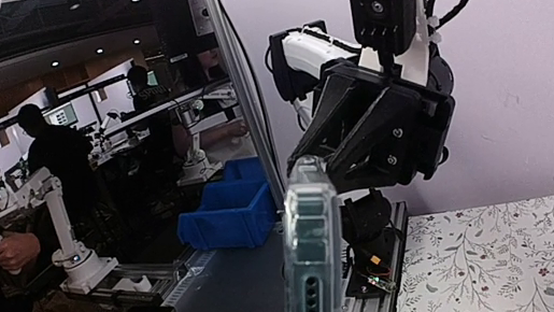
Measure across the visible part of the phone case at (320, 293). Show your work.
True span ≈ 1.1 cm
Endpoints: (286, 294), (340, 293)
Span in the image = √((340 − 286)² + (294 − 293)²) = 54 px
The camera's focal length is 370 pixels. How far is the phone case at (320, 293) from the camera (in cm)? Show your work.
Distance = focal length × true span ÷ span in the image = 370 × 1.1 ÷ 54 = 7.5 cm
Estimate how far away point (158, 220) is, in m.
3.359
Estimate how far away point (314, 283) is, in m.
0.071
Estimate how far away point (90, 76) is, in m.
4.253
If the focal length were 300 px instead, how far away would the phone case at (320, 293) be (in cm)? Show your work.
Distance = focal length × true span ÷ span in the image = 300 × 1.1 ÷ 54 = 6.1 cm
